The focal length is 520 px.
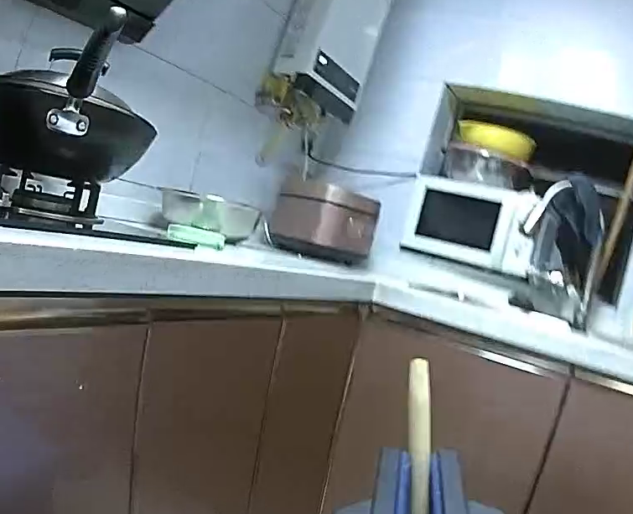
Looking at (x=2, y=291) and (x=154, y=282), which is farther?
(x=154, y=282)

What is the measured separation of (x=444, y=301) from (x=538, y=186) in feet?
2.747

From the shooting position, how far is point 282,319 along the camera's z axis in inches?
32.08

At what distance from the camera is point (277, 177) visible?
1.645 m

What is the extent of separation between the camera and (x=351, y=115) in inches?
64.99

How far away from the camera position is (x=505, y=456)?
90.5cm

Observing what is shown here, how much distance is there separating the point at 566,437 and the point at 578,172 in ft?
3.355

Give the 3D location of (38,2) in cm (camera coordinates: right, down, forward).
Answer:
(-55.9, -50.0, 80.5)

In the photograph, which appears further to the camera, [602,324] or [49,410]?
[602,324]

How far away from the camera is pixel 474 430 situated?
943mm

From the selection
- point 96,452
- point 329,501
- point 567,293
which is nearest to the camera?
point 96,452

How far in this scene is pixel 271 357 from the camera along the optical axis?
32.04 inches

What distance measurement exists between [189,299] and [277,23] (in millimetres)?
1104

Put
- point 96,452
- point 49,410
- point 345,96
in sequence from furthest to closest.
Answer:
point 345,96 > point 96,452 > point 49,410

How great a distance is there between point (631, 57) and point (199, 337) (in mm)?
1534

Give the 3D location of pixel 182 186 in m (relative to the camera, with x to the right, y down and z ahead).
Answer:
(-0.355, -0.188, 1.313)

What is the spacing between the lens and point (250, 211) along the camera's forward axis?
1.154m

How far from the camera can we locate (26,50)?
0.831 m

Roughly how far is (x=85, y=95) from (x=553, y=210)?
113.6 cm

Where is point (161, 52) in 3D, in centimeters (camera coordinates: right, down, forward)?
(-38.9, -49.4, 113.7)

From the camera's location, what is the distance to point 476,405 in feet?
3.103

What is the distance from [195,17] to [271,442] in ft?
3.318

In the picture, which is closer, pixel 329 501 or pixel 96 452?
pixel 96 452
